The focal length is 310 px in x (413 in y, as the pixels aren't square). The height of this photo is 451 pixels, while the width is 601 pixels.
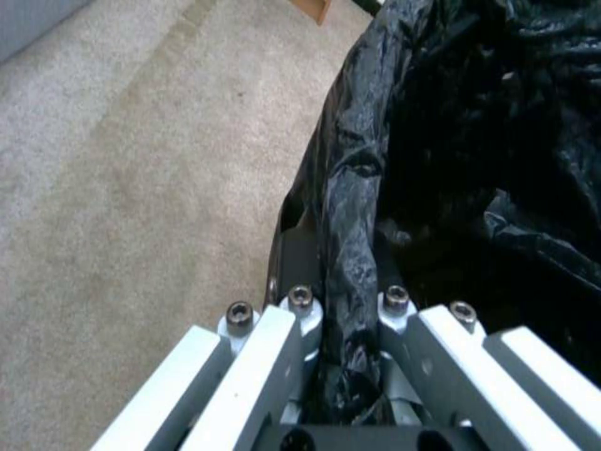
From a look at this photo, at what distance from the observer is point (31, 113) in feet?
1.327

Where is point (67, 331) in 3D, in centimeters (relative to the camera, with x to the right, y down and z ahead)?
(-25.0, 8.4, 32.4)

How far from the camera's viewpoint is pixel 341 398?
83 millimetres

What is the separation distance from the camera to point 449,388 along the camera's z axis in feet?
0.220

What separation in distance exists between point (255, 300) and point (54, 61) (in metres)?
0.405

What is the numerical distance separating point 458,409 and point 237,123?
0.577 metres

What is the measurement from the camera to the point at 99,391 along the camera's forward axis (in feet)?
1.035

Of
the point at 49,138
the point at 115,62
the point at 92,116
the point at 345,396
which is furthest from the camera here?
the point at 115,62

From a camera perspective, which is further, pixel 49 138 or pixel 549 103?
pixel 49 138

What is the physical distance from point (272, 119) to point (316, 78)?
0.741 ft

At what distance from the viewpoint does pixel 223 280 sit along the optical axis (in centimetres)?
43.4

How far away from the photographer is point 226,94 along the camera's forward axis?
0.613m

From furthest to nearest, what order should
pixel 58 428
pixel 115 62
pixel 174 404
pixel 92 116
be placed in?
pixel 115 62, pixel 92 116, pixel 58 428, pixel 174 404

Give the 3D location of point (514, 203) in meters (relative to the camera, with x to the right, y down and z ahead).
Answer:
(0.142, -0.011, 0.203)

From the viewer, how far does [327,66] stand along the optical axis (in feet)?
2.838

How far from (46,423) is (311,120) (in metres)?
0.597

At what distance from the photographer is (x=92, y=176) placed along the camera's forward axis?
40.9 centimetres

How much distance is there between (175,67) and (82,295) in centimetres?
36.6

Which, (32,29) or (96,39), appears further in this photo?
(96,39)

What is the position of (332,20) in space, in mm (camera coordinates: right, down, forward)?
(106, -516, 1029)

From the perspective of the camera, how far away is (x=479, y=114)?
184 mm

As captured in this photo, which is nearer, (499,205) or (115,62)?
(499,205)

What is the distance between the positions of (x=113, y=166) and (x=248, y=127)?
9.79 inches
